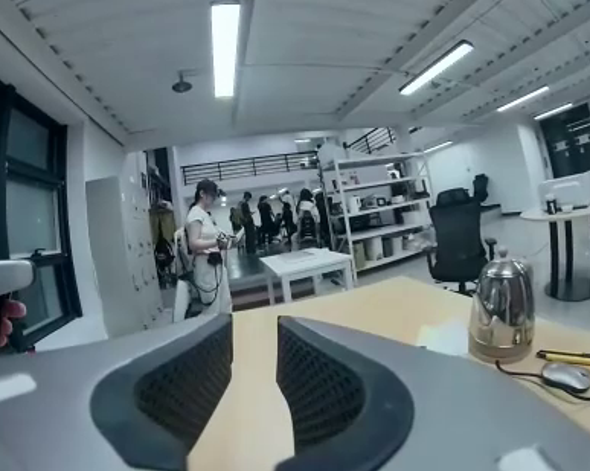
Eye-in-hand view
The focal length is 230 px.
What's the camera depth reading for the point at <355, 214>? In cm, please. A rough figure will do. The camera is 345 centimetres from the point at <355, 214>.
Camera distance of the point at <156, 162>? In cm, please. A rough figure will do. The depth is 417 centimetres.
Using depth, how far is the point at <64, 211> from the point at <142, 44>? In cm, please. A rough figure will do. Best guess: 184 centimetres.
